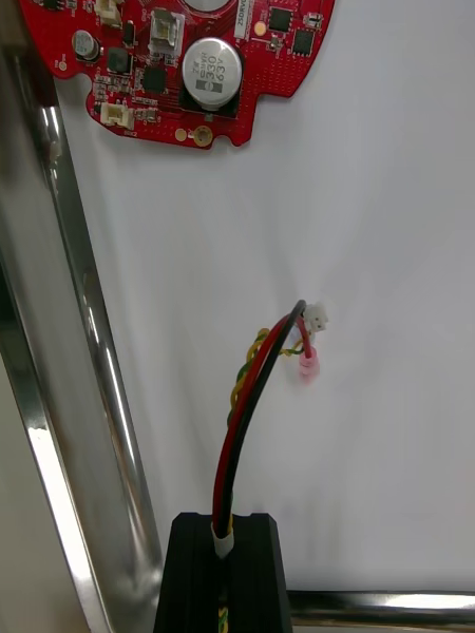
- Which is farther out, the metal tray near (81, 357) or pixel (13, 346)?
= metal tray near (81, 357)
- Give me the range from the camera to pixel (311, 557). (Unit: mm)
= 179
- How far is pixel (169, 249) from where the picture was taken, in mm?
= 147
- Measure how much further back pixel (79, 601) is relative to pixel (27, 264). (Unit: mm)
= 33
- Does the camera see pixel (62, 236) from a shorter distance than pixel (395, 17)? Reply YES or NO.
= NO.
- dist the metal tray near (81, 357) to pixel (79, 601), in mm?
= 103
